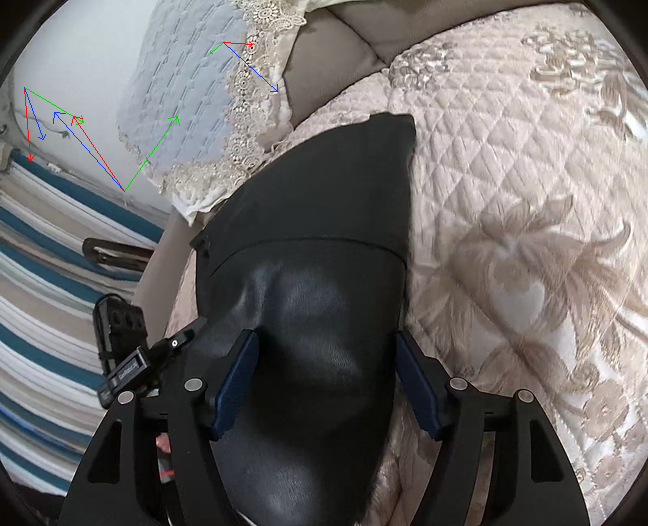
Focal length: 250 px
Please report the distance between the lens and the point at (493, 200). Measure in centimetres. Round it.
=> 11
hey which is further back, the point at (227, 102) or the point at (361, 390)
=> point at (227, 102)
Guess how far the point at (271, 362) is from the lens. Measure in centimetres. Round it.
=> 11
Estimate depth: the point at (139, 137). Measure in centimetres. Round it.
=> 49
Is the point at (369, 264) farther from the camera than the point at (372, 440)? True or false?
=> true
